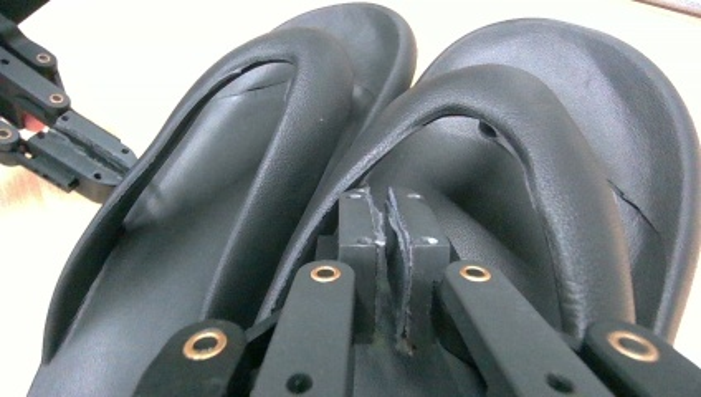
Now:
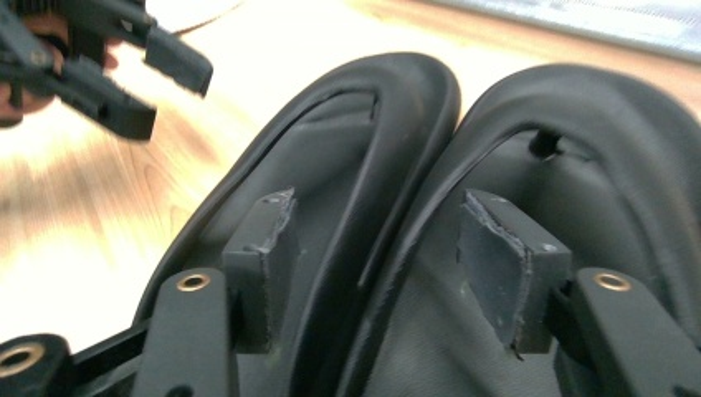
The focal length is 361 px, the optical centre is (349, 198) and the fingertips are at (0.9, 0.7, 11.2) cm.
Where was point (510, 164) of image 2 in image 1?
[455, 143]
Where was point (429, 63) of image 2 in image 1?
[384, 17]
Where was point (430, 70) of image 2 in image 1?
[384, 26]
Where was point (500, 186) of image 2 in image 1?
[443, 169]
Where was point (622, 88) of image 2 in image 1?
[595, 50]
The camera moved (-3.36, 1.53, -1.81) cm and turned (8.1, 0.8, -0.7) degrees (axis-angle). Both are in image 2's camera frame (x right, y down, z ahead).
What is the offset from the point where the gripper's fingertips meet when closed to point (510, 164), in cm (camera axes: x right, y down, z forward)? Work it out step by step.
In image 1: (455, 143)
Lens distortion: small
Corrected for the turn = (455, 143) rotated by (-8.1, -0.8, 0.7) degrees = (449, 196)
Parallax in x = 449 - 510 = -61 px
Pixels from centre = 449 - 349 = 100 px
Depth = (focal length · move right - pixels from centre · move ahead) / parallax = (361 · (-3.36) - 100 · (-1.81)) / (-61) = (-1212.96 - (-181)) / (-61) = -1031.96 / (-61) = 16.9 cm
Right of the camera = (x - centre x) · depth / focal length = (510 - 349) · 16.9 / 361 = 7.5 cm
Down from the camera = (y - centre y) · depth / focal length = (164 - 198) · 16.9 / 361 = -1.6 cm
Offset = (right, down, depth) - fingertips = (7.5, -1.6, 16.9) - (0.9, 0.7, 11.2) = (6.6, -2.3, 5.7) cm
Between the fingers? no
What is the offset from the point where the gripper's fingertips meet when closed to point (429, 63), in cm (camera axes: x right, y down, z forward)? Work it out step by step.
In image 1: (384, 17)
Lens distortion: small
Corrected for the turn = (384, 17) rotated by (-8.1, -0.8, 0.7) degrees = (379, 78)
Parallax in x = 379 - 429 = -50 px
Pixels from centre = 379 - 349 = 30 px
Depth = (focal length · move right - pixels from centre · move ahead) / parallax = (361 · (-3.36) - 30 · (-1.81)) / (-50) = (-1212.96 - (-54.3)) / (-50) = -1158.66 / (-50) = 23.2 cm
Right of the camera = (x - centre x) · depth / focal length = (429 - 349) · 23.2 / 361 = 5.1 cm
Down from the camera = (y - centre y) · depth / focal length = (63 - 198) · 23.2 / 361 = -8.7 cm
Offset = (right, down, depth) - fingertips = (5.1, -8.7, 23.2) - (0.9, 0.7, 11.2) = (4.2, -9.4, 12.0) cm
Between the fingers? no
